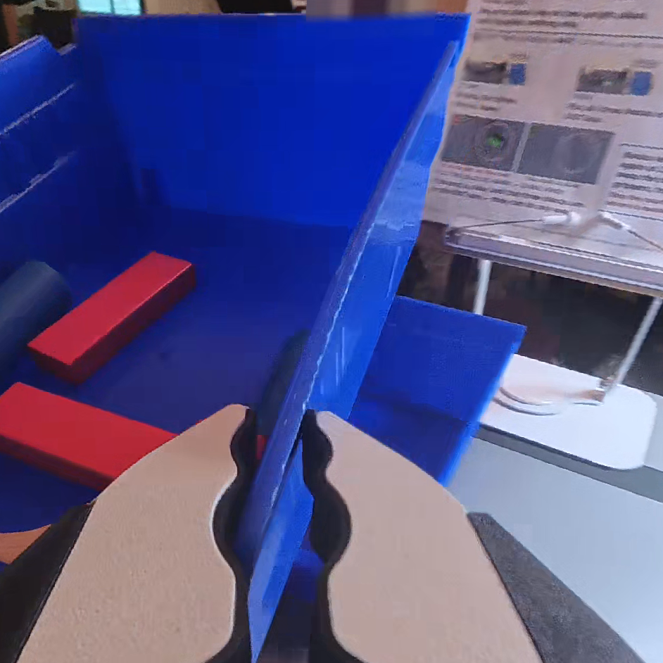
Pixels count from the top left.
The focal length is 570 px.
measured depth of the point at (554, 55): 50.7 cm.
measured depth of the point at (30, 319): 26.2 cm.
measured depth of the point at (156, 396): 24.8 cm.
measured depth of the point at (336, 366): 15.9 cm.
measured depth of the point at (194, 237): 35.0 cm.
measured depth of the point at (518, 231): 51.6 cm.
